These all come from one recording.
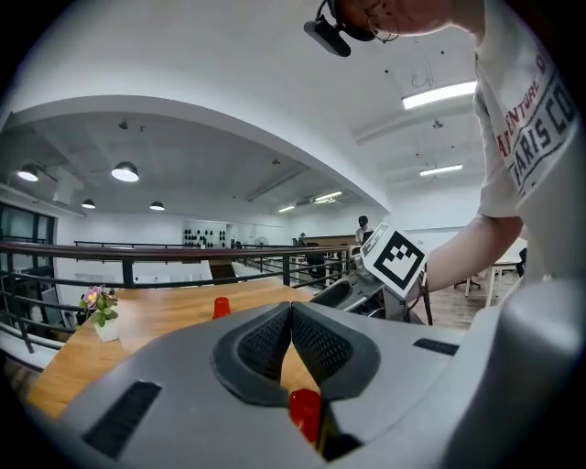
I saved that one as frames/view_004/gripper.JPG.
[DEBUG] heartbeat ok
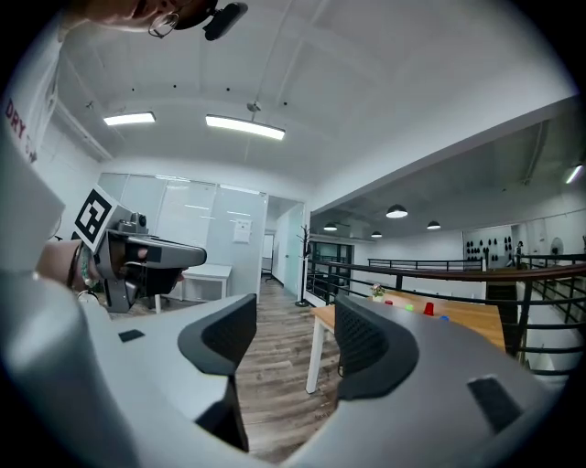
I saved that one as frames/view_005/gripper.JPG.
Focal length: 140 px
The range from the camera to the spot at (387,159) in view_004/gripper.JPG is 3.17 metres.
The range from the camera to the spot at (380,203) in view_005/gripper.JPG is 4.88 metres.
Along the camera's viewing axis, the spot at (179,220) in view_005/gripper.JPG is 2.26 metres out.
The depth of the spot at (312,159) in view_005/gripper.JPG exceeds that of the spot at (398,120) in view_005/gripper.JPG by 2.04 metres.
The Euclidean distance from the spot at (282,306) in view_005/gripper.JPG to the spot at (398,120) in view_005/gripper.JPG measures 3.58 metres.
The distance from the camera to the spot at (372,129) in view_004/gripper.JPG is 2.30 metres.
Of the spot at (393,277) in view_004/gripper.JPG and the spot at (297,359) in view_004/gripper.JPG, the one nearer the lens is the spot at (393,277) in view_004/gripper.JPG.
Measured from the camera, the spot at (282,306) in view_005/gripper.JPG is 2.57 metres away.
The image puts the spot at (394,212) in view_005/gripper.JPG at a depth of 2.77 metres.
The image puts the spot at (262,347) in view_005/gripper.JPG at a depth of 1.28 metres.
